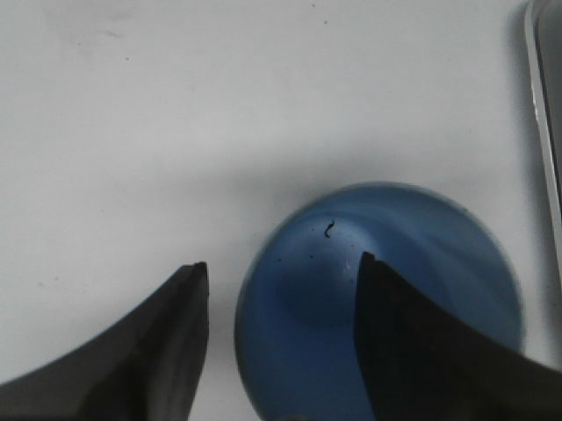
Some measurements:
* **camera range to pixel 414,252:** 0.183m
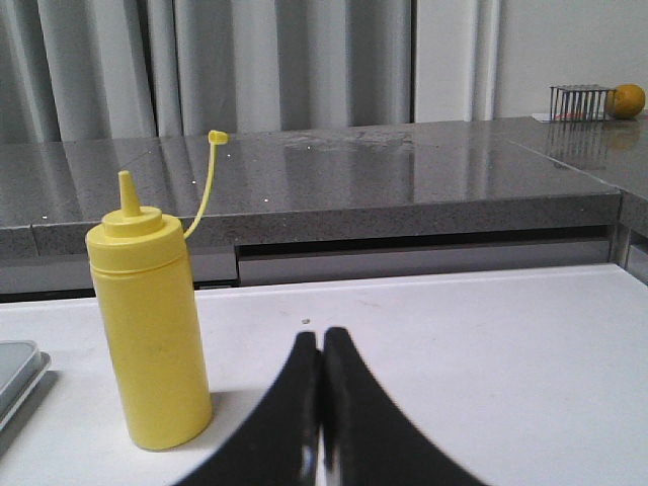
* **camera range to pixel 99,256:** 0.313m
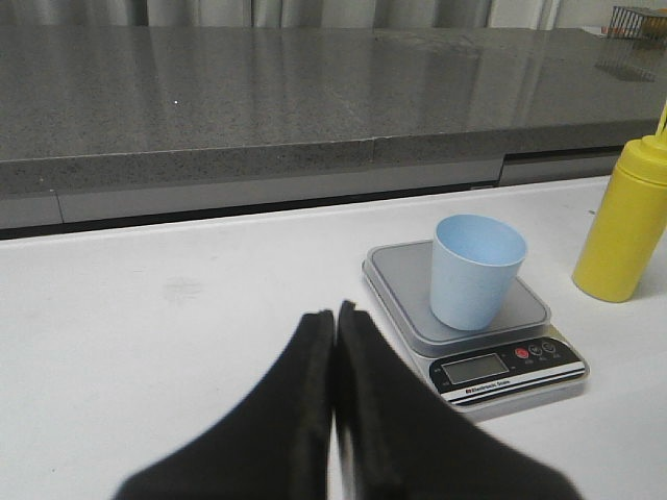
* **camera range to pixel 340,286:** 0.552m
